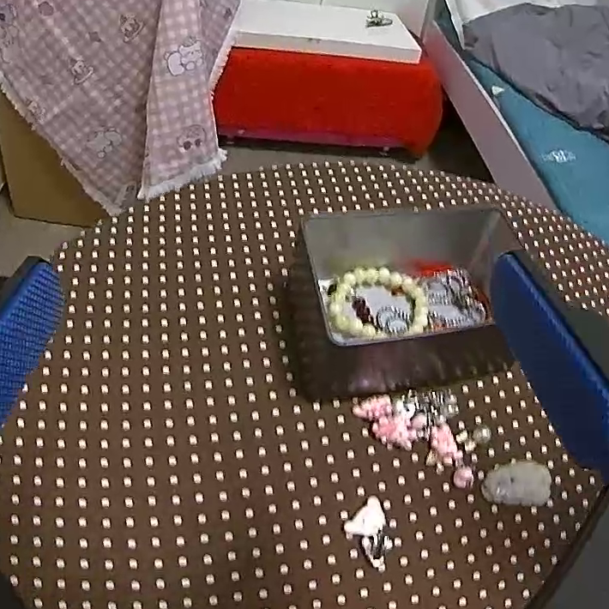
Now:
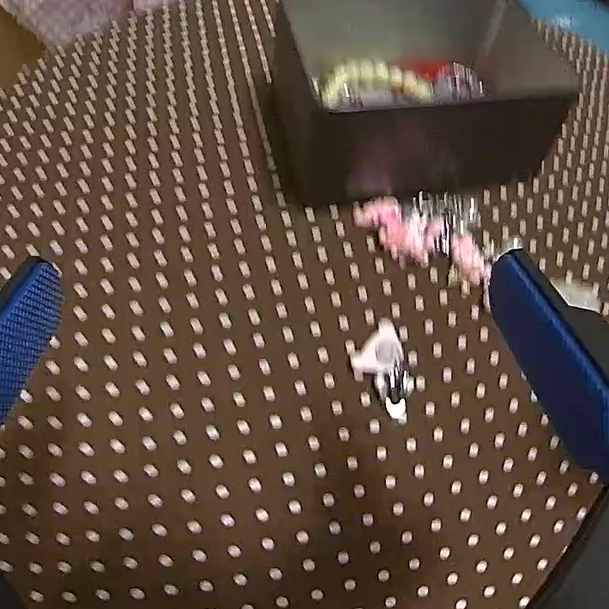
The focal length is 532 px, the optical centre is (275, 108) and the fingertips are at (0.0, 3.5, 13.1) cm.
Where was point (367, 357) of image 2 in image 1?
[357, 523]
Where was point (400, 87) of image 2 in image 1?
[398, 287]
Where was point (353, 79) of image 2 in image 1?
[359, 282]
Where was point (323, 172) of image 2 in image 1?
[330, 374]
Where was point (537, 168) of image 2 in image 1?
[511, 363]
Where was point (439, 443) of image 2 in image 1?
[410, 587]
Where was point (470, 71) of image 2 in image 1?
[462, 273]
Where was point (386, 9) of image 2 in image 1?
[390, 223]
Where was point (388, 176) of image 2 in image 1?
[383, 376]
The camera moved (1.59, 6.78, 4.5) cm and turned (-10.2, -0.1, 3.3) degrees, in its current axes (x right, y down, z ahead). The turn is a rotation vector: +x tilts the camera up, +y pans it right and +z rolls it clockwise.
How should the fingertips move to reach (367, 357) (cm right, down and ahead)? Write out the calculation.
Same point in image 1: (357, 523)
Lens distortion: too large to triangulate
Depth by eye ~ 19.2 cm
Right of the camera ~ 3.6 cm
Down from the camera ~ 9.9 cm
Offset = (right, down, depth) - fingertips = (3.6, 9.9, 19.2) - (0.0, 3.5, 13.1) = (3.6, 6.4, 6.1) cm
Between the fingers? no
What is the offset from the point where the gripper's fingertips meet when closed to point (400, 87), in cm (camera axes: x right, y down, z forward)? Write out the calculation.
Same point in image 1: (398, 287)
Lens distortion: too large to triangulate
Depth by eye ~ 31.8 cm
Right of the camera = (x - centre x) * depth / focal length = (400 - 275) * 31.8 / 532 = 7.5 cm
Down from the camera = (y - centre y) * depth / focal length = (87 - 108) * 31.8 / 532 = -1.3 cm
Offset = (right, down, depth) - fingertips = (7.5, -1.3, 31.8) - (0.0, 3.5, 13.1) = (7.5, -4.8, 18.7) cm
Between the fingers? no
